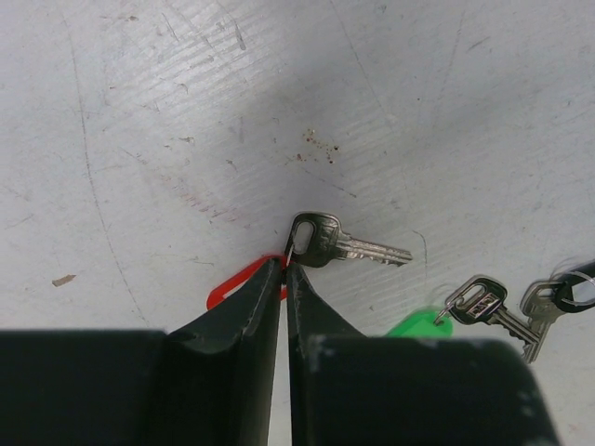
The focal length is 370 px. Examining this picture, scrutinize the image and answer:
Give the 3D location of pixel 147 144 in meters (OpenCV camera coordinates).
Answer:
(-0.053, -0.030, 0.131)

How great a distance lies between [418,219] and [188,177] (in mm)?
91

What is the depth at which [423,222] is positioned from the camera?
146 millimetres

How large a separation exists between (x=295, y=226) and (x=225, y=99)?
0.177 feet

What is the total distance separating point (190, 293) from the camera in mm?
165

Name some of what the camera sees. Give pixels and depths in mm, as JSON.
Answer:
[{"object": "red-tag key", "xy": [327, 240], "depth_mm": 150}]

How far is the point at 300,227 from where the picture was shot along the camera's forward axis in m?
0.147

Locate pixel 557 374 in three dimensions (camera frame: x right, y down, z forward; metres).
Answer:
(0.139, 0.078, 0.191)

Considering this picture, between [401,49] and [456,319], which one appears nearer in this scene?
[401,49]

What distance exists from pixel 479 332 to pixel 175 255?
0.146 metres

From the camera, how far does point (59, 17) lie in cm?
11.1

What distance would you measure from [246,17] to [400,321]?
0.462 ft

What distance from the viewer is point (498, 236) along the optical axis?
5.86 inches

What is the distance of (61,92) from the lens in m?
0.122

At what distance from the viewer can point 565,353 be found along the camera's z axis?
7.21 inches

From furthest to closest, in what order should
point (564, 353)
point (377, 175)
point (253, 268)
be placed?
point (564, 353)
point (253, 268)
point (377, 175)

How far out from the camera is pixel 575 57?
11.5 cm

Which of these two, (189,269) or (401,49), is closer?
(401,49)
